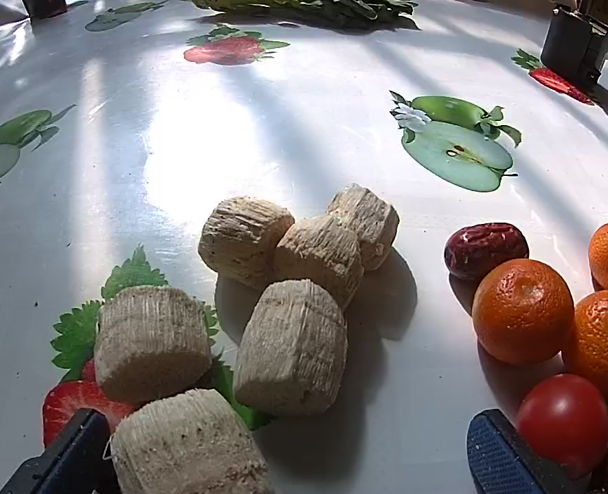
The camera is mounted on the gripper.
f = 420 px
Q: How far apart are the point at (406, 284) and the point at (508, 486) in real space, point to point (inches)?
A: About 3.1 in, straight-line.
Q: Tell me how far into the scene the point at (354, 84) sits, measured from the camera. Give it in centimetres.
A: 24.3 cm.
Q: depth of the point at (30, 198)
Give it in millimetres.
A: Depth: 173 mm.
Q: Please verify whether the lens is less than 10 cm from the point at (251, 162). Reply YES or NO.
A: NO
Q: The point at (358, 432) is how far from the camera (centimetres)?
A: 10.9 cm, roughly.
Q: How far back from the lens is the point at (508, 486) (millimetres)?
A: 78 mm from the camera.
